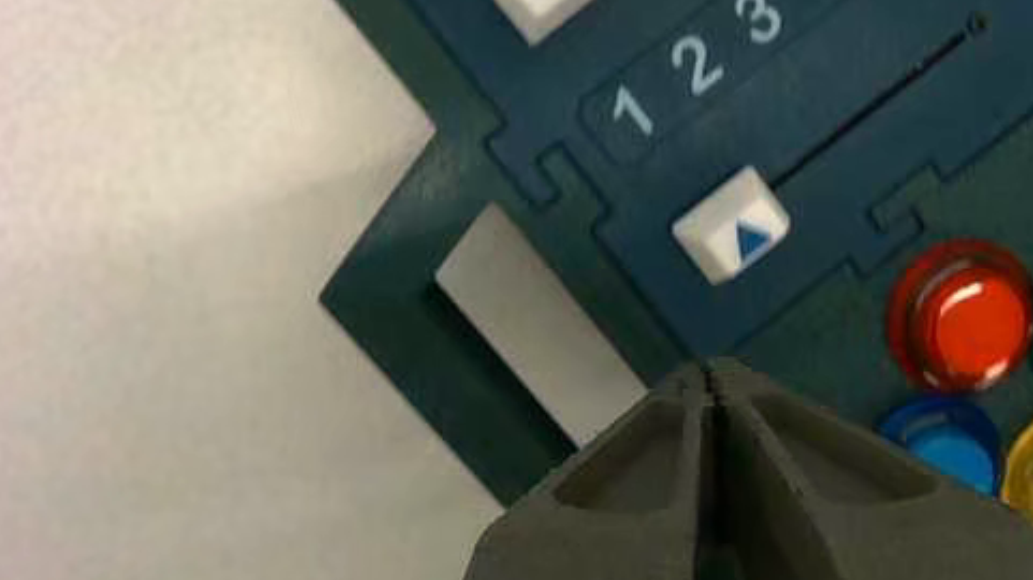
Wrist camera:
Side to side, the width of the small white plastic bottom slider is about 1.9 cm.
